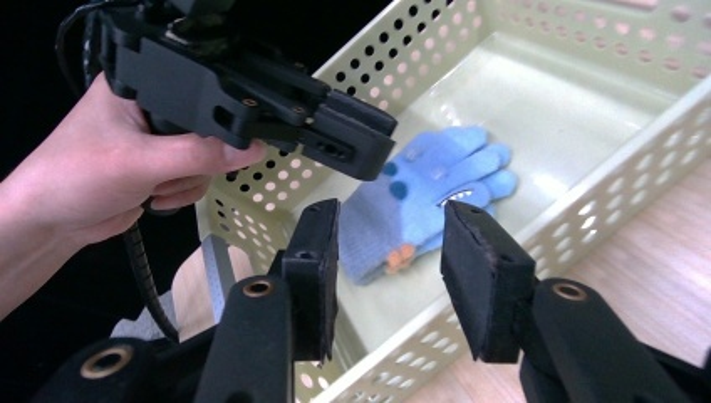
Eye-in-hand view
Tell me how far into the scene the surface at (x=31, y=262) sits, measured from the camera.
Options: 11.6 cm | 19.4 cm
19.4 cm
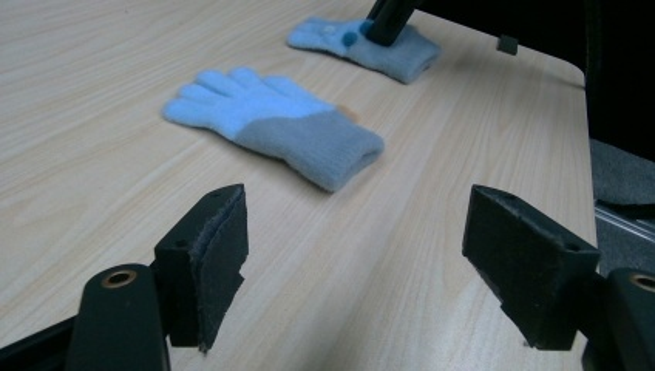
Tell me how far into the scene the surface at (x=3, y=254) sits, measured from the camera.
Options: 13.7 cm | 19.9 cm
13.7 cm
